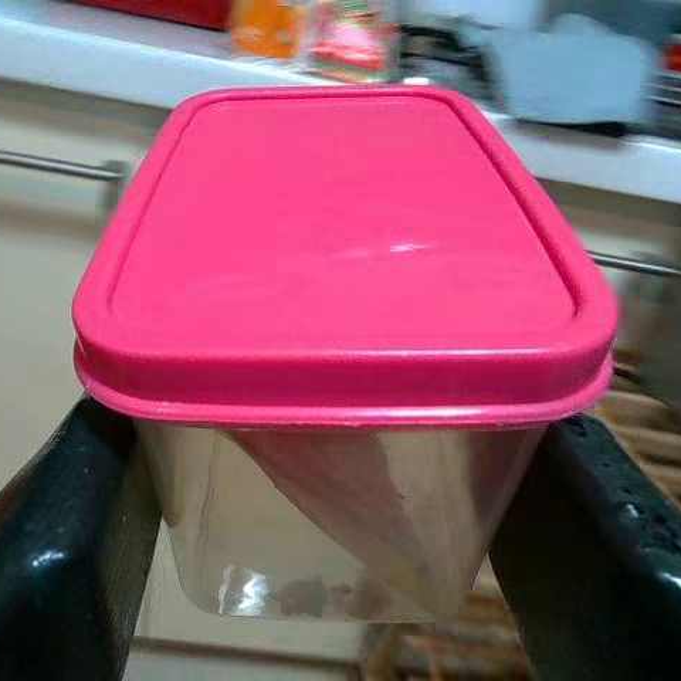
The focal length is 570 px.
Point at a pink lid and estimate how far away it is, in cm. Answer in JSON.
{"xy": [322, 256], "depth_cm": 7.4}
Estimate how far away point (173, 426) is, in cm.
6.3
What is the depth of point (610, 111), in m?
0.363
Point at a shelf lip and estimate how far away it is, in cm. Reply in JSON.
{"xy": [51, 43], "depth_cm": 35.3}
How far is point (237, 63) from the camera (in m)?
0.358
